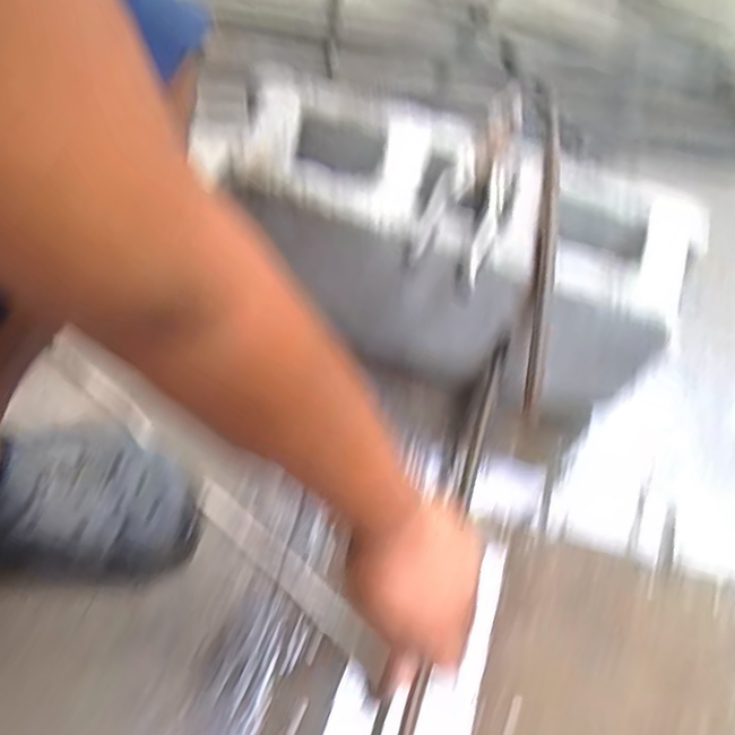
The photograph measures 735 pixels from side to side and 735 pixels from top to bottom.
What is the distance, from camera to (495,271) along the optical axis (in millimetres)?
596

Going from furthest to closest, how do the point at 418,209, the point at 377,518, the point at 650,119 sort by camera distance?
the point at 650,119, the point at 418,209, the point at 377,518

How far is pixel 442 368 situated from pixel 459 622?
25.7 centimetres

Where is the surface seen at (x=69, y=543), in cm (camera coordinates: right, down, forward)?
(-22.9, 13.5, 58.1)

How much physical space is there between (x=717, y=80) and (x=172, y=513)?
84.2 cm

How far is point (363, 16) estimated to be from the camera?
1.038 meters

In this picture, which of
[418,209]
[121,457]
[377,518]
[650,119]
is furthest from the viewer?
[650,119]

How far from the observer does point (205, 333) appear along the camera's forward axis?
31.0 centimetres

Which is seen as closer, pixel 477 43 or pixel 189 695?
pixel 189 695

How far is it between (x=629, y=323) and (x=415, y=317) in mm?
179

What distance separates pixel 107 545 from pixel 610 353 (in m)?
0.427

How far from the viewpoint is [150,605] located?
0.615m

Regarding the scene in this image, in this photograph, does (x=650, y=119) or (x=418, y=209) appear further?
(x=650, y=119)

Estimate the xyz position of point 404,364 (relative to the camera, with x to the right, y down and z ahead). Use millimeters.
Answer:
(35, -3, 730)

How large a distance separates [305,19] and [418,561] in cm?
78.6

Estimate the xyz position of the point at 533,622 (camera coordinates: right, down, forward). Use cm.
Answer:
(13.9, 21.4, 63.6)

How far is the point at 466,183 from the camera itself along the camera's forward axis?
1.954 feet

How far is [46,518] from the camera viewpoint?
58.1 centimetres

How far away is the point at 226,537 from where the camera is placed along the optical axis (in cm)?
64.3

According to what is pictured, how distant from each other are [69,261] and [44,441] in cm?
38.0

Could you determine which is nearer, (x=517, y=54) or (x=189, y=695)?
(x=189, y=695)

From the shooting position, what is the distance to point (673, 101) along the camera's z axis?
94.4 cm

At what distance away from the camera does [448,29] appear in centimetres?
99.7
